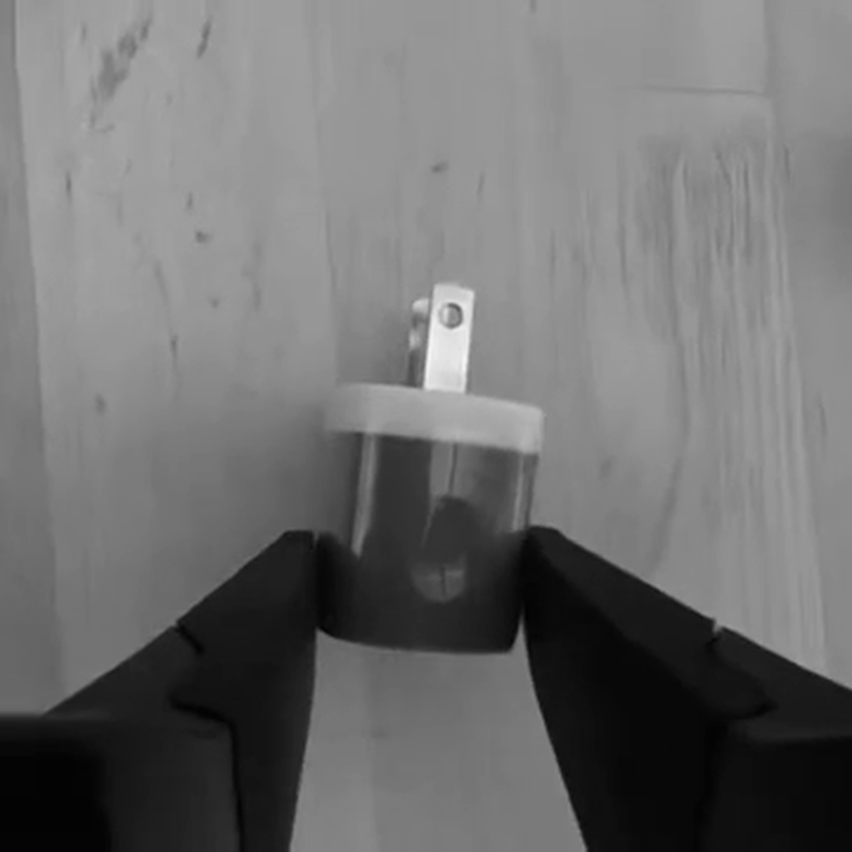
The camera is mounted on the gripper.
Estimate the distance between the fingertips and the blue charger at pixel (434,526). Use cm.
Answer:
1.5 centimeters
